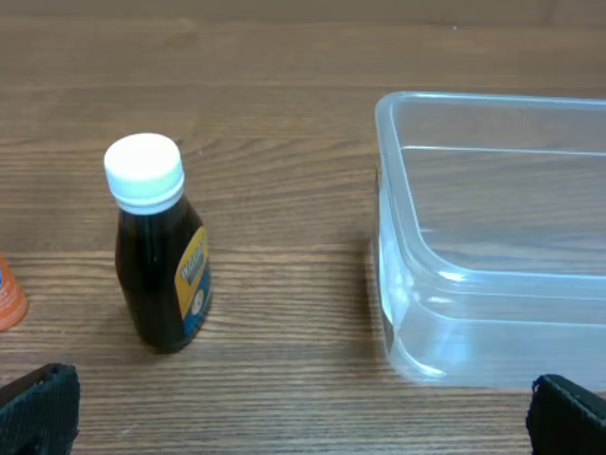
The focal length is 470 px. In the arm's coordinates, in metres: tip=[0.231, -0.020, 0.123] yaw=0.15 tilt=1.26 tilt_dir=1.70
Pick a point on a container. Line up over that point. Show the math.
Container: pixel (570, 243)
Where the gripper would land: below the picture
Error right in the picture ~ 0.190 m
Error up in the picture ~ 0.176 m
Picture right, in the arm's axes = (cos(yaw), sin(yaw)) = (cos(0.15), sin(0.15)) = (0.989, 0.149)
Picture up, in the arm's axes = (-sin(yaw), cos(yaw)) = (-0.149, 0.989)
Move = error right * picture right + error up * picture up = 0.190 * (0.989, 0.149) + 0.176 * (-0.149, 0.989) = (0.162, 0.202) m
Goal = tip + move = (0.231, -0.020) + (0.162, 0.202) = (0.393, 0.182) m
Distance to move = sqrt(0.162**2 + 0.202**2) = 0.259 m
Lined up to begin with (within 0.02 m)? 0.259 >= 0.02, so no
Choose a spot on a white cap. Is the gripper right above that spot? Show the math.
White cap: pixel (141, 157)
Where the gripper would land: below the picture
Error right in the picture ~ -0.061 m
Error up in the picture ~ 0.105 m
Picture right, in the arm's axes = (cos(yaw), sin(yaw)) = (cos(0.15), sin(0.15)) = (0.989, 0.149)
Picture up, in the arm's axes = (-sin(yaw), cos(yaw)) = (-0.149, 0.989)
Move = error right * picture right + error up * picture up = -0.061 * (0.989, 0.149) + 0.105 * (-0.149, 0.989) = (-0.076, 0.095) m
Goal = tip + move = (0.231, -0.020) + (-0.076, 0.095) = (0.155, 0.075) m
Distance to move = sqrt((-0.076)**2 + 0.095**2) = 0.122 m
Lined up (within 0.02 m)? 0.122 >= 0.02, so no
